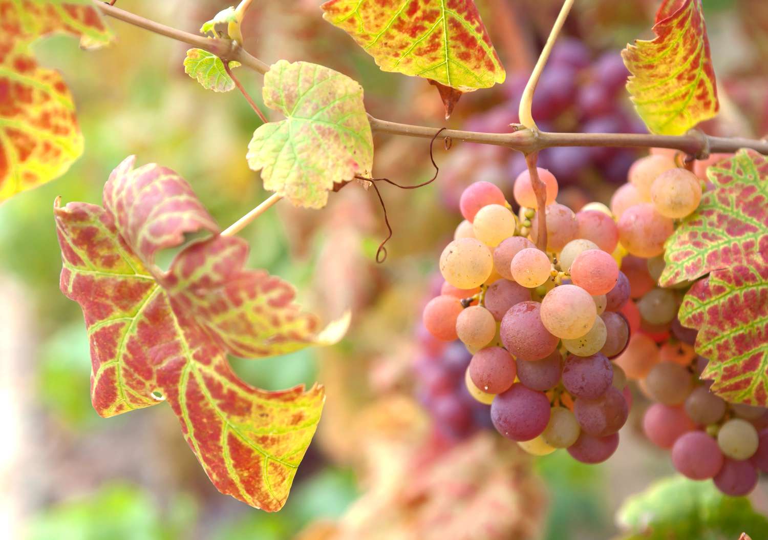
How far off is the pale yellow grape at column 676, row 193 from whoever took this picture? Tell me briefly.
Around 29.9 cm.
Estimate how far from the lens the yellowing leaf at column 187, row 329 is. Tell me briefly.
About 28.6 cm.
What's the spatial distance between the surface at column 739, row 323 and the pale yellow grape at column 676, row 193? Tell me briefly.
Roughly 3.9 cm.
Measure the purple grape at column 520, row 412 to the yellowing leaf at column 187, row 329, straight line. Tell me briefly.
I get 9.1 cm.
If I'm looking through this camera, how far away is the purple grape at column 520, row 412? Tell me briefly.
Roughly 29.0 cm from the viewpoint.
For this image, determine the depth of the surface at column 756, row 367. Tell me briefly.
Depth: 29.2 cm.
